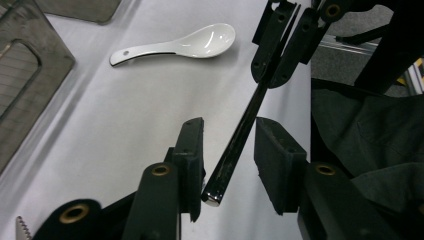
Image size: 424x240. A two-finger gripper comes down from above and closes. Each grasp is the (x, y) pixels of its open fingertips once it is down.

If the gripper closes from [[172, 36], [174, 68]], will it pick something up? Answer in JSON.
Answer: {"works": true}

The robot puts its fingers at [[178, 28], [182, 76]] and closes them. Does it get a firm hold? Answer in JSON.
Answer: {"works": true}

